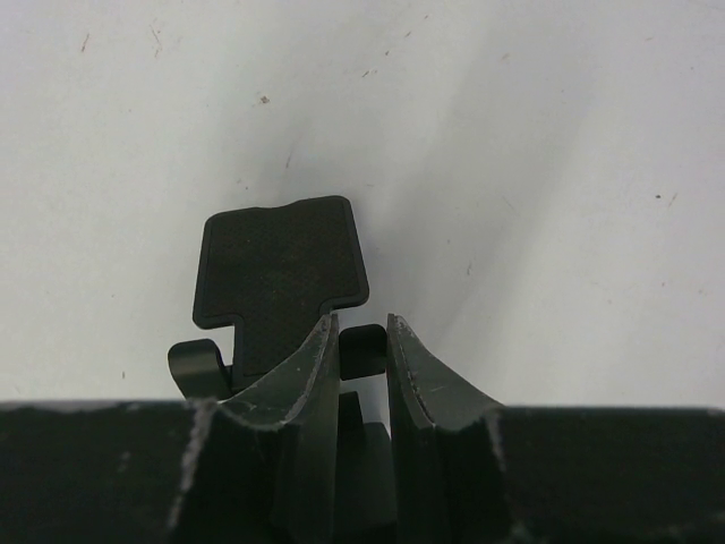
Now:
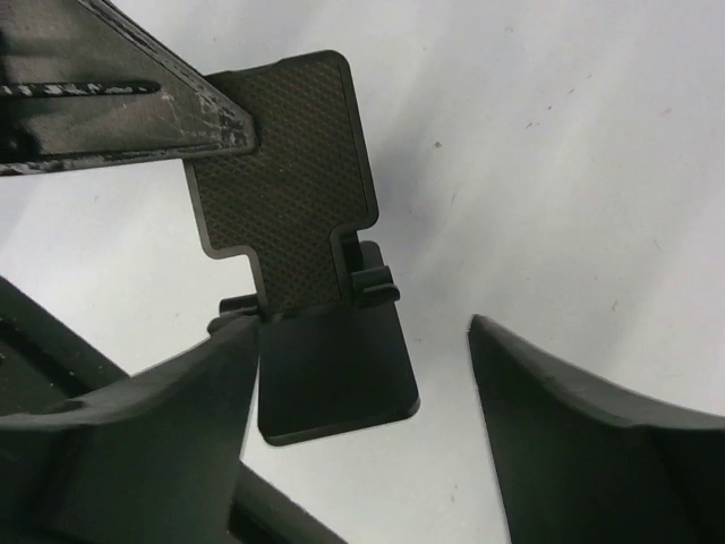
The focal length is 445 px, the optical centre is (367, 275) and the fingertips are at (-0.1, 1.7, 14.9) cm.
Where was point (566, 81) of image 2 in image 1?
[403, 23]
